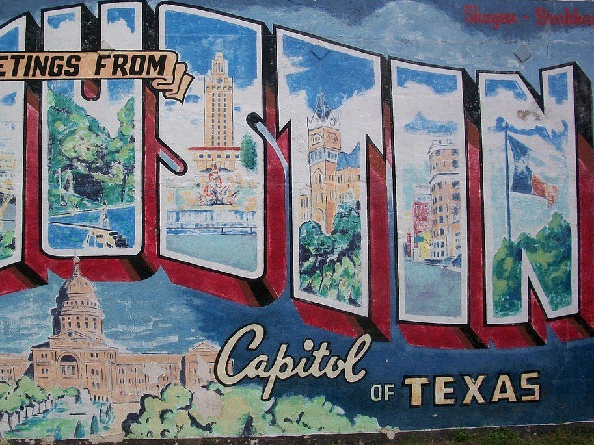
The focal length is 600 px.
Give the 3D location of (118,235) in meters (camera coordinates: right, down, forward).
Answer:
(-1.80, 0.13, 6.02)

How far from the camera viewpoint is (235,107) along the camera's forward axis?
623 centimetres

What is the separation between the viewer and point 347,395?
20.2ft

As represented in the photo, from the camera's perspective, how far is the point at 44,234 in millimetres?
5964

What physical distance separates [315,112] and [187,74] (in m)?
1.37

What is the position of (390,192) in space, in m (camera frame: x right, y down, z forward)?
(0.96, -0.31, 6.38)

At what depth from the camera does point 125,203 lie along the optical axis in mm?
6059

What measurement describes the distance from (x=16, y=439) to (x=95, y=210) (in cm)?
240

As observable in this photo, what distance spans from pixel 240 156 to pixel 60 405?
121 inches

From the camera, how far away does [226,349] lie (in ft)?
19.8

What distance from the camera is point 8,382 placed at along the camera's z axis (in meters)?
5.84

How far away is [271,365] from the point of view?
6.07 meters

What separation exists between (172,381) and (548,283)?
406cm

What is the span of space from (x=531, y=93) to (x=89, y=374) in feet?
17.9

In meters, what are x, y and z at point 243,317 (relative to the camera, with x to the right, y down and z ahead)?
(-0.54, 0.96, 6.07)

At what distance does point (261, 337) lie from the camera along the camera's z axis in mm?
6078

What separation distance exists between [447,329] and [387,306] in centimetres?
68

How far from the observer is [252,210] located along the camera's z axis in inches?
243
